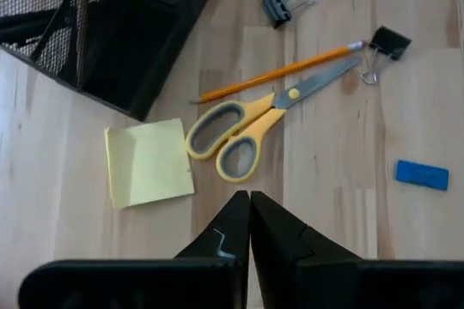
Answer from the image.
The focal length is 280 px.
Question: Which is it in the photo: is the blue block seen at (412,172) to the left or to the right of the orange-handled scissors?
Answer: right

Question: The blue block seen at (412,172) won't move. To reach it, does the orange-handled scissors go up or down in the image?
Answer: down

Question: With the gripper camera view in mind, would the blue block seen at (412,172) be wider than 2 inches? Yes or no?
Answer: no

